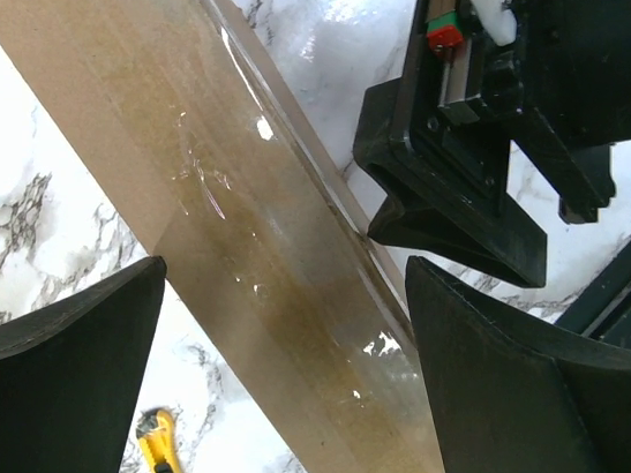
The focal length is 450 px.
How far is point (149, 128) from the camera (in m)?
0.139
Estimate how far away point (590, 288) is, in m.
0.338
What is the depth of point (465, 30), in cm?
10.4
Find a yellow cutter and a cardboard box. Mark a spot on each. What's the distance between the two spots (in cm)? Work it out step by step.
Yellow cutter: at (156, 428), depth ≈ 37.2 cm
Cardboard box: at (164, 91), depth ≈ 13.6 cm
Difference in the image plane ≈ 23.1 cm
Depth difference = 37.2 - 13.6 = 23.6 cm
Total distance = √(difference in the image plane² + depth difference²) = √(23.1² + 23.6²) = 33.0 cm
